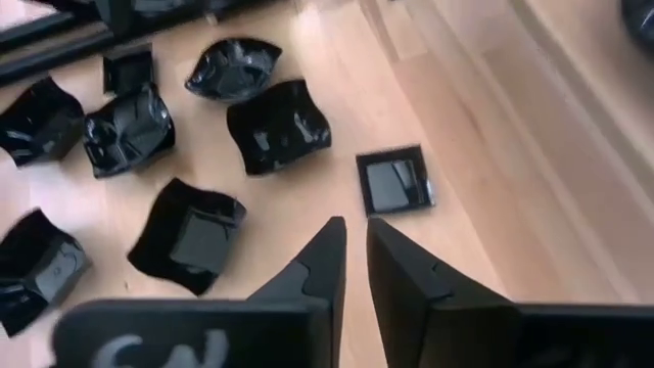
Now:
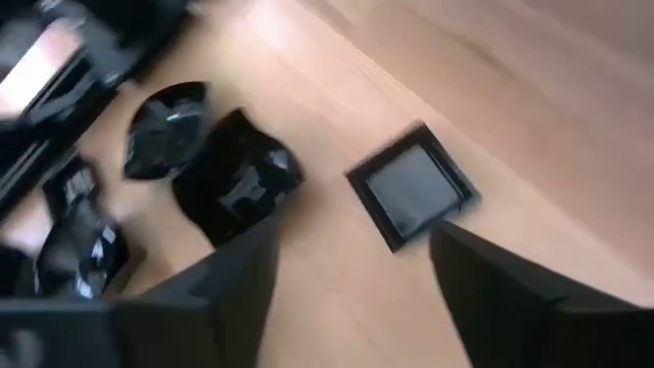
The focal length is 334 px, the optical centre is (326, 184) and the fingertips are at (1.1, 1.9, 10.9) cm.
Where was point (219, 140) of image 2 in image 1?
[275, 94]
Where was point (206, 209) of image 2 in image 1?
[246, 137]
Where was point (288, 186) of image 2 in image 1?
[318, 145]
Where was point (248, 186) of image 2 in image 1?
[282, 134]
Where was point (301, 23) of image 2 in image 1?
[365, 41]
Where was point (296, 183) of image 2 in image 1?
[322, 146]
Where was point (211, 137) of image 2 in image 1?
[271, 89]
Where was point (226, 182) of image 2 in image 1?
[268, 125]
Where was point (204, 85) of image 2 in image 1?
[279, 50]
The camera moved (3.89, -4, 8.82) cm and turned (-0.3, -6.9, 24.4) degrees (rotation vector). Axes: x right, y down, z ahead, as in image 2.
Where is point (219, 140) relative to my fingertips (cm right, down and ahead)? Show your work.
In image 1: (275, 94)
Lens distortion: small
Without the rotation = (275, 94) rotated by (0.3, 6.9, -24.4) degrees = (282, 114)
Parallax in x = 282 - 219 = 63 px
Pixels from centre = 282 - 326 = -44 px
Depth = (focal length × move right - pixels from centre × move ahead) / parallax = (334 × 3.89 - (-44) × 8.82) / 63 = (1299.26 - (-388.08)) / 63 = 1687.34 / 63 = 26.8 cm
Right of the camera = (x - centre x) × depth / focal length = (219 - 326) × 26.8 / 334 = -8.6 cm
Down from the camera = (y - centre y) × depth / focal length = (140 - 184) × 26.8 / 334 = -3.5 cm
From the fingertips = (right, down, depth) - fingertips = (-8.6, -3.5, 26.8) - (1.1, 1.9, 10.9) = (-9.7, -5.4, 15.9) cm
If I closed now, would that point be between the fingertips? no
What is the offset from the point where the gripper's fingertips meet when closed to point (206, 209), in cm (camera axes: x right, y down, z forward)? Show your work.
In image 1: (246, 137)
Lens distortion: small
Without the rotation = (246, 137) rotated by (0.3, 6.9, -24.4) degrees = (274, 164)
Parallax in x = 274 - 206 = 68 px
Pixels from centre = 274 - 326 = -52 px
Depth = (focal length × move right - pixels from centre × move ahead) / parallax = (334 × 3.89 - (-52) × 8.82) / 68 = (1299.26 - (-458.64)) / 68 = 1757.9 / 68 = 25.9 cm
Right of the camera = (x - centre x) × depth / focal length = (206 - 326) × 25.9 / 334 = -9.3 cm
Down from the camera = (y - centre y) × depth / focal length = (209 - 184) × 25.9 / 334 = 1.9 cm
From the fingertips = (right, down, depth) - fingertips = (-9.3, 1.9, 25.9) - (1.1, 1.9, 10.9) = (-10.4, 0.0, 15.0) cm
If I closed now, would that point be between the fingertips? no
